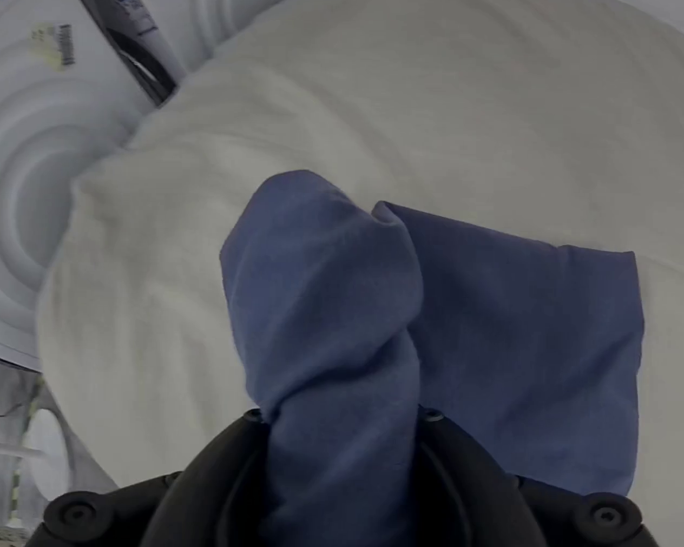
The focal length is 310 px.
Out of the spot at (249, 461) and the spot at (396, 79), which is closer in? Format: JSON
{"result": "spot at (249, 461)"}
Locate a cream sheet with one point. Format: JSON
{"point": [492, 101]}
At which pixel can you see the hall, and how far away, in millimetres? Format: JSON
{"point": null, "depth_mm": null}
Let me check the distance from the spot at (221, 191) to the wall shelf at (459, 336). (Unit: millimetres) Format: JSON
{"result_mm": null}
